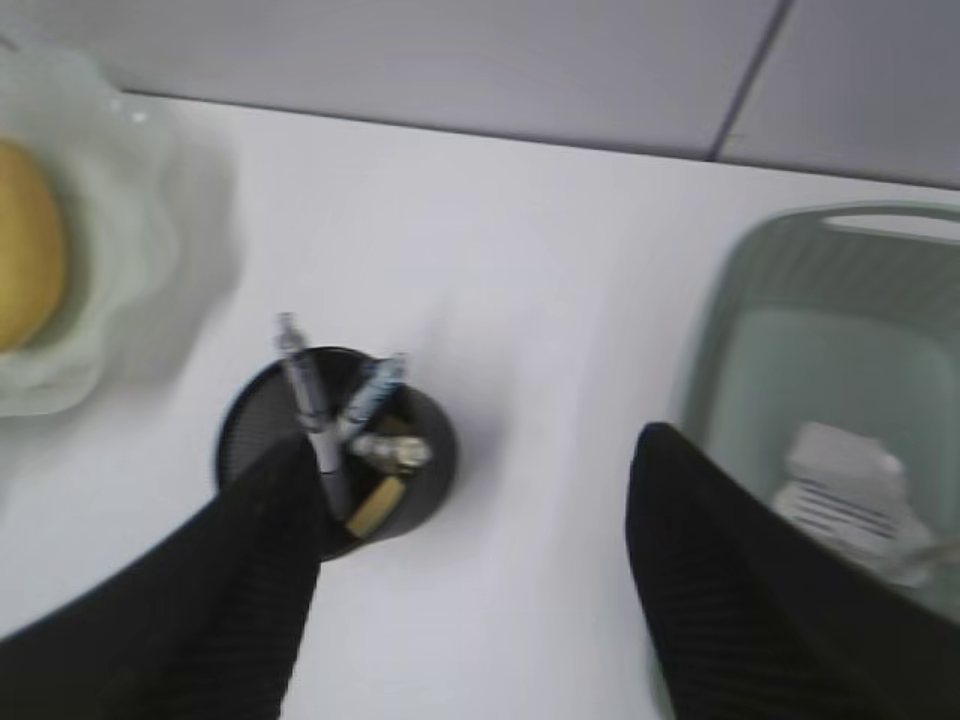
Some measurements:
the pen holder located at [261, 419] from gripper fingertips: 209 mm
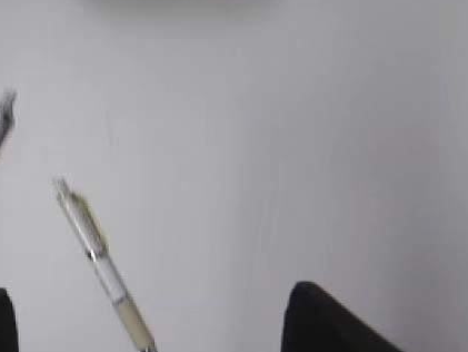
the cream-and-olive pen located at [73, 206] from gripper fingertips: 247 mm
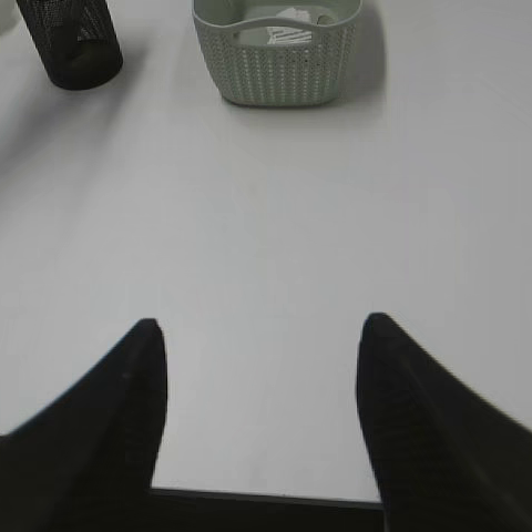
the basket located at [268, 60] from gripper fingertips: 394 mm
